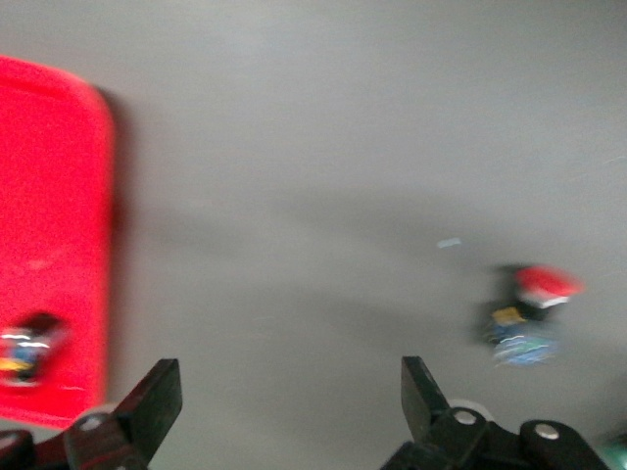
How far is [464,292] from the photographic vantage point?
329 mm

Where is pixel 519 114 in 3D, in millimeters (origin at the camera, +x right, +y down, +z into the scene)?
(151, -93, 280)

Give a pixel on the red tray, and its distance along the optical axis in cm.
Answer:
[49, 196], 32.2 cm

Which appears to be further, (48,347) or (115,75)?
(48,347)

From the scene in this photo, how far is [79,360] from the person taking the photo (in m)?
0.377

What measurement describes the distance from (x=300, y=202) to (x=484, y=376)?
23.7cm

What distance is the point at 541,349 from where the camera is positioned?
1.040 ft

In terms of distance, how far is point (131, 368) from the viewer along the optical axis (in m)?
0.378

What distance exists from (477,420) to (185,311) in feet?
0.986

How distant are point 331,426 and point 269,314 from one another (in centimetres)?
14.0

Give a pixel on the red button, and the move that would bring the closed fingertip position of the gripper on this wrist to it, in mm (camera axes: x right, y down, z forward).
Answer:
(538, 295), offset (188, -17, 138)

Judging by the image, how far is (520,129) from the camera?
0.284 meters

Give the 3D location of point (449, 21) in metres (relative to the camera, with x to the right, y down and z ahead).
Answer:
(0.093, -0.153, 0.264)

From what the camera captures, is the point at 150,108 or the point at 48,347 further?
the point at 48,347

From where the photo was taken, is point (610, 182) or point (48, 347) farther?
point (48, 347)

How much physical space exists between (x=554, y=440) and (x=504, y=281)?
25.2 cm

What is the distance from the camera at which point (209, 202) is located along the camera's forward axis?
0.317 meters

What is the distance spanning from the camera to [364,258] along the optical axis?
1.066 ft

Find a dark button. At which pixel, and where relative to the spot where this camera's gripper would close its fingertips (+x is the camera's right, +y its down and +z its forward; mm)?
[24, 349], offset (-258, 38, 181)

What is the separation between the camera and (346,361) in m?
0.359
